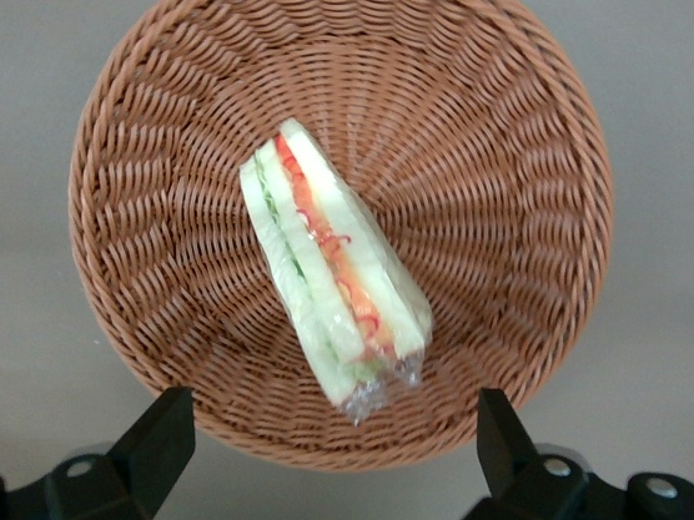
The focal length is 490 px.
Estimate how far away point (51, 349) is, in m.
0.334
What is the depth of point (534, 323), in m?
0.284
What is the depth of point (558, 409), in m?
0.345
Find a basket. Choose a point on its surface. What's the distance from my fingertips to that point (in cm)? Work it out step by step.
Where the fingertips would meet: pixel (339, 396), depth ≈ 16.3 cm
Basket: pixel (444, 104), depth ≈ 28.3 cm
Forward = object depth - fingertip depth = 28.3 - 16.3 = 12.0 cm
Right of the fingertips ≈ 5.3 cm
Down from the fingertips ≈ -13.3 cm
Straight-line distance = √(forward² + right² + down²) = √(12.0² + 5.3² + (-13.3)²) = 18.7 cm
